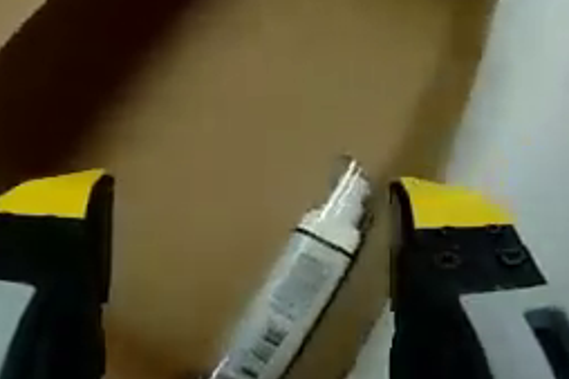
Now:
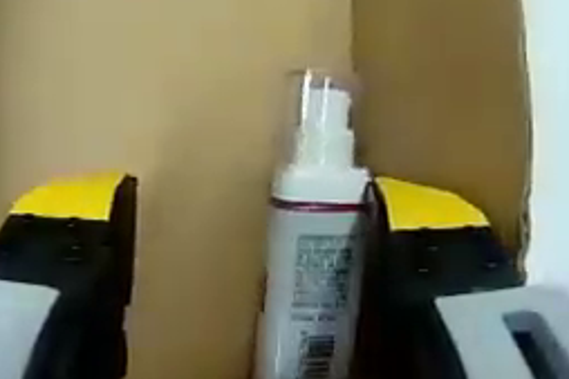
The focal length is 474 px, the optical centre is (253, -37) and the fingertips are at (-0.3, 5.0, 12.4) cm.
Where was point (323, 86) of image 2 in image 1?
[357, 173]
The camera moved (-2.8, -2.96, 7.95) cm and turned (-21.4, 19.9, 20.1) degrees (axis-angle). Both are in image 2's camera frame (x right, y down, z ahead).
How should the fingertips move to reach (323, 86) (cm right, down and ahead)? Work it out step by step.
Match in image 1: (357, 173)
Lens distortion: too large to triangulate
Depth ≈ 13.8 cm
Right of the camera = (x - centre x) · depth / focal length = (323 - 253) · 13.8 / 474 = 2.0 cm
Down from the camera = (y - centre y) · depth / focal length = (86 - (-37)) · 13.8 / 474 = 3.6 cm
Offset = (right, down, depth) - fingertips = (2.0, 3.6, 13.8) - (-0.3, 5.0, 12.4) = (2.3, -1.4, 1.4) cm
Would closing now pinch that exact spot? maybe
